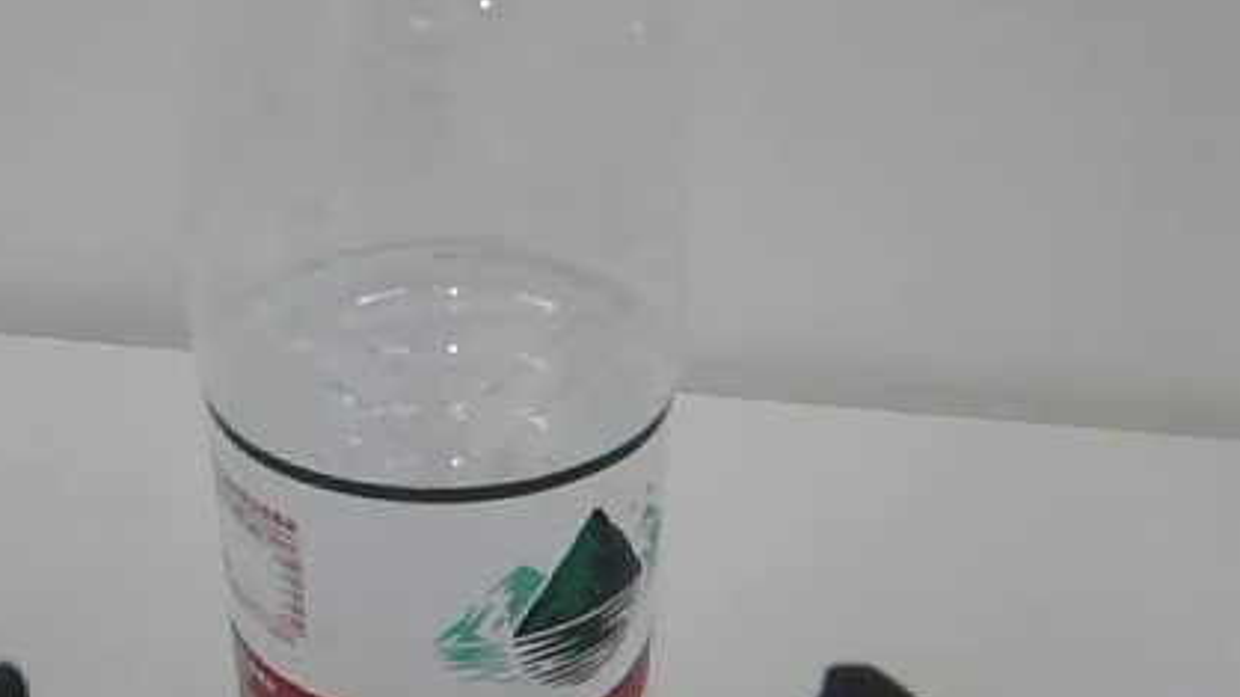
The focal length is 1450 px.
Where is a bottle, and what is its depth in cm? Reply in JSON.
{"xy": [440, 321], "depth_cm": 17.3}
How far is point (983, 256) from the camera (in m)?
0.40
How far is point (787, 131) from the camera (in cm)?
39.0
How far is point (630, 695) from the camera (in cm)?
20.7
